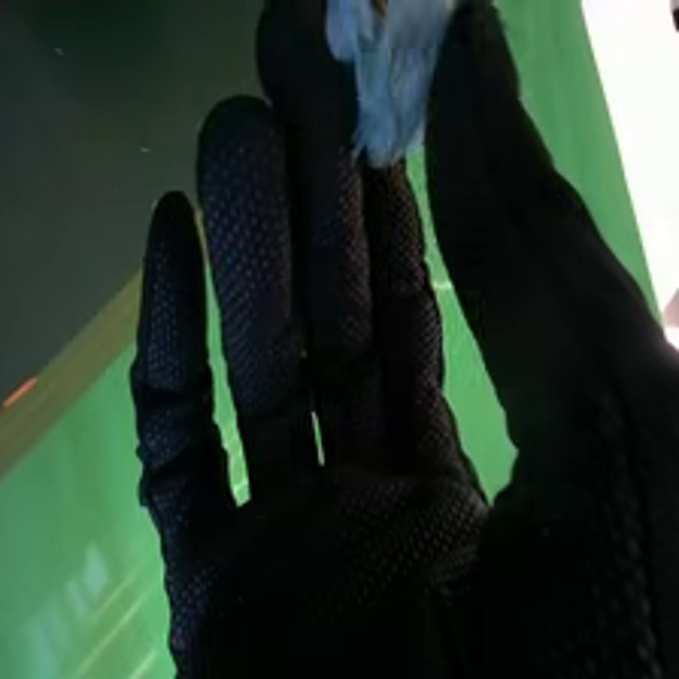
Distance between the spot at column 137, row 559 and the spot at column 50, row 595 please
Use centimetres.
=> 16.6 cm.
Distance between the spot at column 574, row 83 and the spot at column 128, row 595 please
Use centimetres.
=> 122.7 cm.
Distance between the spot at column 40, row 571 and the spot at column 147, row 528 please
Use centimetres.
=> 20.0 cm.
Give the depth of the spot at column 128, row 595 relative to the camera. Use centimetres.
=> 68.8 cm.
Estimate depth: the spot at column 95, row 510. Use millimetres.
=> 687 mm.
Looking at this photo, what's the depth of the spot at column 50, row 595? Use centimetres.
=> 67.1 cm.
